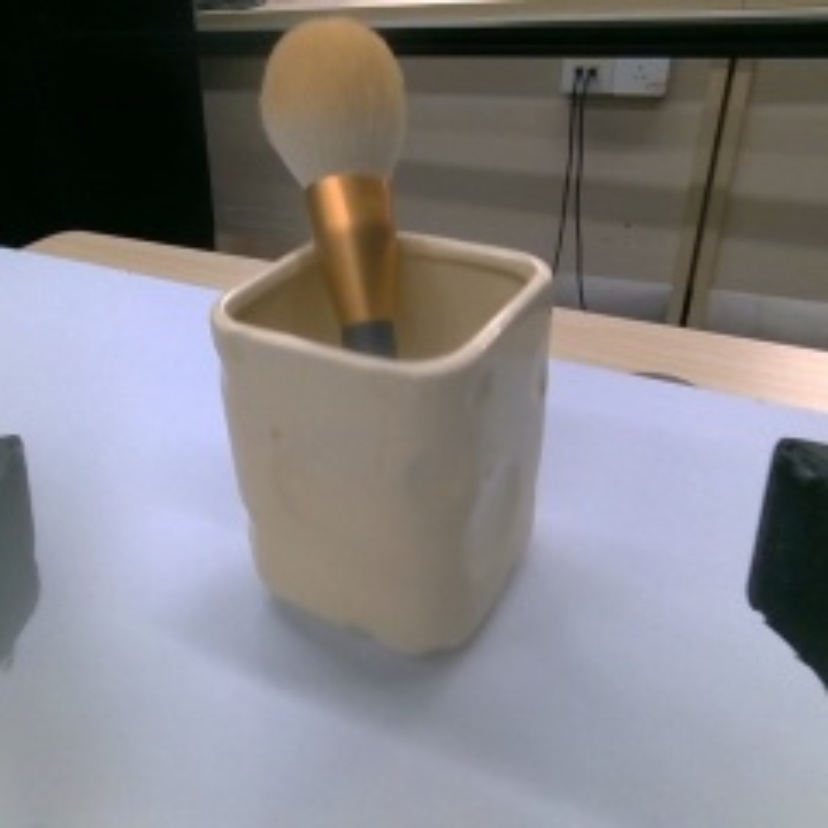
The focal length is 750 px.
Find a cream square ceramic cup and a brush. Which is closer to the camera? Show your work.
Cream square ceramic cup: pixel (388, 446), depth: about 18.7 cm
Brush: pixel (332, 101), depth: about 21.9 cm
Comparison: 18.7 < 21.9
Closer: cream square ceramic cup
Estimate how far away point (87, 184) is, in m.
1.46
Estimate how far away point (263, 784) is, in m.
0.21
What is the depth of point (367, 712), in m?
0.22
